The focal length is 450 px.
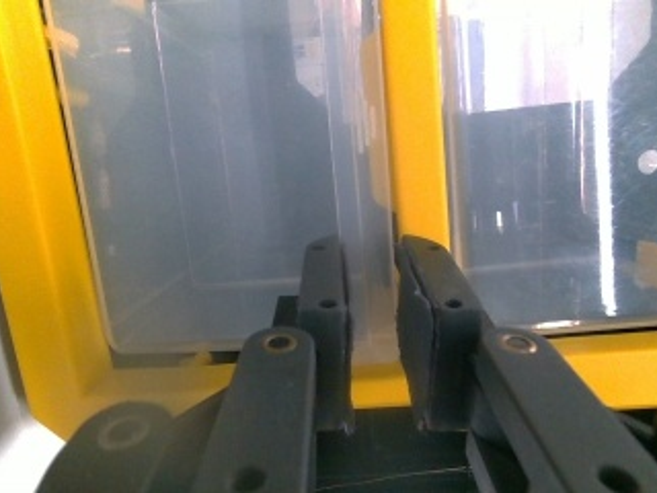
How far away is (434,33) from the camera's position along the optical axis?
8.6 centimetres

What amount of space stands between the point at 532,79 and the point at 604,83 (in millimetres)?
14

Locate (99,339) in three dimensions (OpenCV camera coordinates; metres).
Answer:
(-0.051, 0.021, 0.099)

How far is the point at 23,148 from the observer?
85mm

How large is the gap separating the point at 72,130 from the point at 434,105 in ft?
0.241

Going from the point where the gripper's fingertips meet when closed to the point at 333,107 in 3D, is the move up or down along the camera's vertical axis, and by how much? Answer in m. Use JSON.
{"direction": "up", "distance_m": 0.033}

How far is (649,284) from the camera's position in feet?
0.301

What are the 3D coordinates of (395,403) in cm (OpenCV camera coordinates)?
(1.4, 3.2, 9.1)

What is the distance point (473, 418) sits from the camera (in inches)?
2.84

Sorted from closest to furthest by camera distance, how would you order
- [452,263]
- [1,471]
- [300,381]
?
[300,381], [452,263], [1,471]

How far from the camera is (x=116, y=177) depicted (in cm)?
9.4

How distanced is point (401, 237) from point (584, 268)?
3.9cm

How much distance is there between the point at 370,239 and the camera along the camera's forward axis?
0.291ft

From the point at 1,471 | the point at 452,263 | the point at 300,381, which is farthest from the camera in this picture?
the point at 1,471

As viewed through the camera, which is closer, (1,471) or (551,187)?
(551,187)

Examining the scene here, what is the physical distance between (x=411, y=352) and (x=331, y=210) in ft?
0.104

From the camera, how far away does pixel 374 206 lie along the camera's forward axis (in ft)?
0.289

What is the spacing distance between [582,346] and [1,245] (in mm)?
119

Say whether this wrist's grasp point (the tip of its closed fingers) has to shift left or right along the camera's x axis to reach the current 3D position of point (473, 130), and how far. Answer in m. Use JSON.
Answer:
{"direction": "right", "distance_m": 0.019}

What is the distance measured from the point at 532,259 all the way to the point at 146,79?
88 mm

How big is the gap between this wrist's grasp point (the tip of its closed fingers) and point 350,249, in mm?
24

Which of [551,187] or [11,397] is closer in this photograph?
[551,187]

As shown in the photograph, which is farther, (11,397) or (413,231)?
(11,397)

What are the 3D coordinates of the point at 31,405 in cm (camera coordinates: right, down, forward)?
(-6.5, 3.5, 9.8)

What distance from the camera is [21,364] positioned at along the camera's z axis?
94mm

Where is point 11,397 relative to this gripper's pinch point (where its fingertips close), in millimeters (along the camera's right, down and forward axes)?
(-93, 33, 5)

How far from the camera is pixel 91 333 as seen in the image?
9.7 cm
